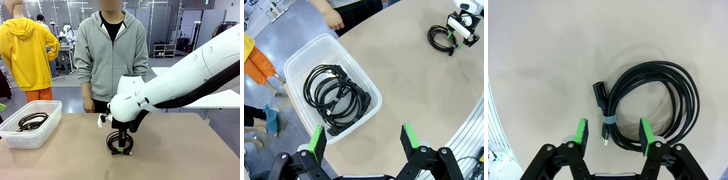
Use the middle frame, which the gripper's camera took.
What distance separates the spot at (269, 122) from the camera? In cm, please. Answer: 128.6cm or so.
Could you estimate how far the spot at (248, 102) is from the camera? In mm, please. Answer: 1656mm, roughly.
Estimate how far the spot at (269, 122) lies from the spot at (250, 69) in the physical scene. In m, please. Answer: Looks like 0.642m.
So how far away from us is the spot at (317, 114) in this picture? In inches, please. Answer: Roughly 17.2in.
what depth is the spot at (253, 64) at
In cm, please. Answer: 106.5cm, roughly.
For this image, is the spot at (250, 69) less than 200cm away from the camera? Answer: Yep.
